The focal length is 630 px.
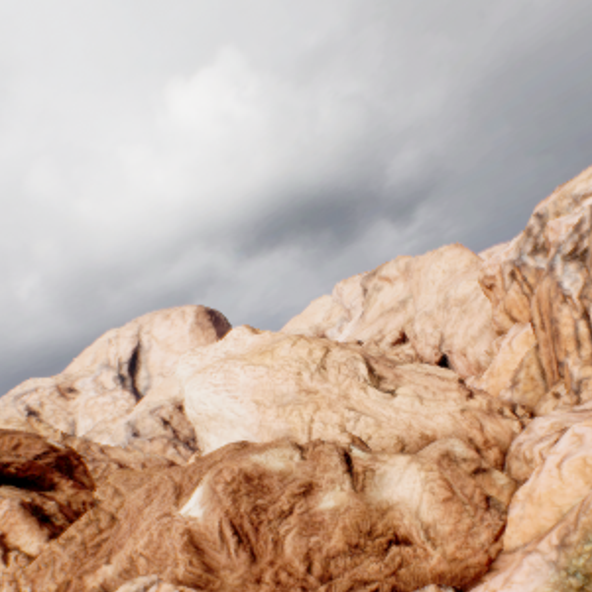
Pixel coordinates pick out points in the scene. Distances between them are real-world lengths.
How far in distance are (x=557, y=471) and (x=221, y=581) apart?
17.4 m

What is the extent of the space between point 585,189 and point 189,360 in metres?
37.0

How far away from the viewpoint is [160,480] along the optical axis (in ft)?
109

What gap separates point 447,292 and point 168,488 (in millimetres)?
53106

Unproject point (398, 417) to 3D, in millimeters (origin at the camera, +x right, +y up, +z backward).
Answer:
(6362, -7619, -37451)

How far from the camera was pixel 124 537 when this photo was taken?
30703 millimetres

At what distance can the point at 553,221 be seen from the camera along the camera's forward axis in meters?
53.2

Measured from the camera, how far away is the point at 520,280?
61.1 meters

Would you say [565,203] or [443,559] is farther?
[565,203]

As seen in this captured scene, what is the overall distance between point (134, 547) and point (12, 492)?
17197 millimetres

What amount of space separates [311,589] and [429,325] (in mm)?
53518

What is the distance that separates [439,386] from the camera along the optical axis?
41.4 metres

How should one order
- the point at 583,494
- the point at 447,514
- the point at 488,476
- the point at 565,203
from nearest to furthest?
the point at 583,494 → the point at 447,514 → the point at 488,476 → the point at 565,203

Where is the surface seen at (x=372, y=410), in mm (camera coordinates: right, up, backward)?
(4859, -7235, -38110)

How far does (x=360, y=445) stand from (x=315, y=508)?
6834mm

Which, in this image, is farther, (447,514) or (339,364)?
(339,364)

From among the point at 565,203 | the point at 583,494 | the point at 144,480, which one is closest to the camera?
the point at 583,494

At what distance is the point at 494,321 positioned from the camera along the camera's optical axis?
67081mm

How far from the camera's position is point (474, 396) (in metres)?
42.2

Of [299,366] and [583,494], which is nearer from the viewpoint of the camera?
[583,494]

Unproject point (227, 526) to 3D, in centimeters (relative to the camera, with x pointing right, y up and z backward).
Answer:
(-313, -1078, -2834)

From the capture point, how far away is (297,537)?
1123 inches

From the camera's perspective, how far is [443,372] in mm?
46536
